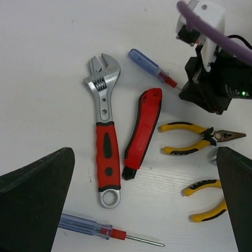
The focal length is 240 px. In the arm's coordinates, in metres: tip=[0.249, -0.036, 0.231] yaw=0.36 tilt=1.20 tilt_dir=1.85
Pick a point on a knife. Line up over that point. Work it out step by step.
Knife: pixel (143, 129)
Going straight down, the gripper lands at: (117, 180)
Error right in the image ≈ 0.036 m
Error up in the image ≈ 0.079 m
Image right, in the arm's axes = (cos(yaw), sin(yaw)) = (cos(0.36), sin(0.36)) = (0.936, 0.352)
Image up, in the arm's axes = (-sin(yaw), cos(yaw)) = (-0.352, 0.936)
Move = error right × image right + error up × image up = 0.036 × (0.936, 0.352) + 0.079 × (-0.352, 0.936) = (0.006, 0.087) m
New position = tip + move = (0.249, -0.036) + (0.006, 0.087) = (0.255, 0.051) m
Distance to move = √(0.006² + 0.087²) = 0.087 m
Lined up before the move (within 0.02 m)? 0.087 ≥ 0.02, so no
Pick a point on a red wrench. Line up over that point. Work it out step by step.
Red wrench: pixel (104, 134)
Going straight down, the gripper lands at: (117, 180)
Error right in the image ≈ -0.024 m
Error up in the image ≈ 0.068 m
Image right, in the arm's axes = (cos(yaw), sin(yaw)) = (cos(0.36), sin(0.36)) = (0.936, 0.352)
Image up, in the arm's axes = (-sin(yaw), cos(yaw)) = (-0.352, 0.936)
Move = error right × image right + error up × image up = -0.024 × (0.936, 0.352) + 0.068 × (-0.352, 0.936) = (-0.046, 0.055) m
New position = tip + move = (0.249, -0.036) + (-0.046, 0.055) = (0.203, 0.019) m
Distance to move = √((-0.046)² + 0.055²) = 0.072 m
Lined up before the move (within 0.02 m)? 0.072 ≥ 0.02, so no
